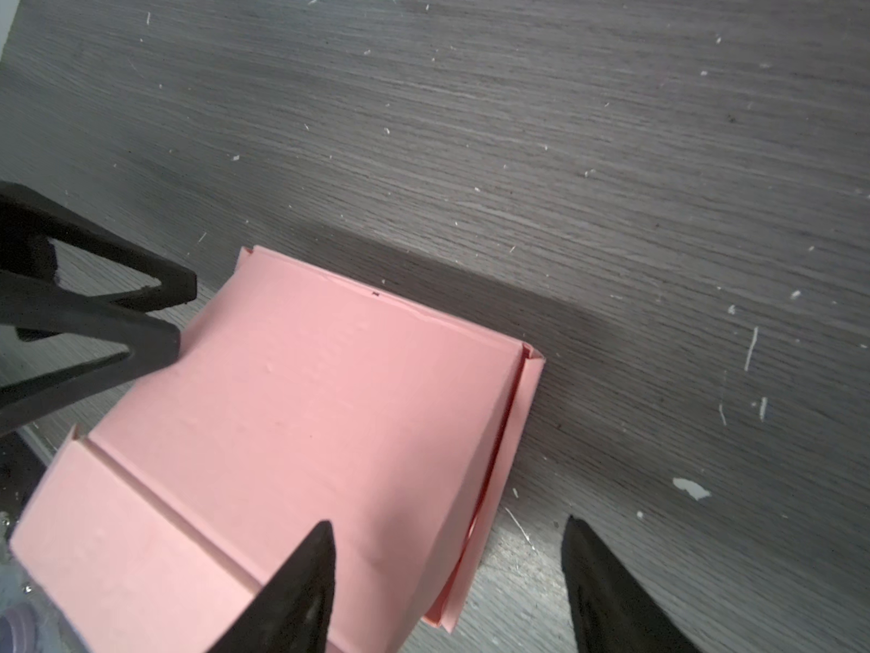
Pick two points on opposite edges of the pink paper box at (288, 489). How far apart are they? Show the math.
Physical span ≈ 16.2 cm
Edge pixels: (100, 423), (479, 556)
Span in the image = √((479 - 100)² + (556 - 423)²) = 402 px
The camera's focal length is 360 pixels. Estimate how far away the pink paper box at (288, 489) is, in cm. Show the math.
Depth = focal length × physical span / span in the image = 360 × 16.2 / 402 = 14.5 cm
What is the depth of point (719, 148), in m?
0.154
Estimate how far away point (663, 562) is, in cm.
14.7
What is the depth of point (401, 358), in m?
0.138
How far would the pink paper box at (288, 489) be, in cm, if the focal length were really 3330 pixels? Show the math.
Depth = focal length × physical span / span in the image = 3330 × 16.2 / 402 = 134.2 cm
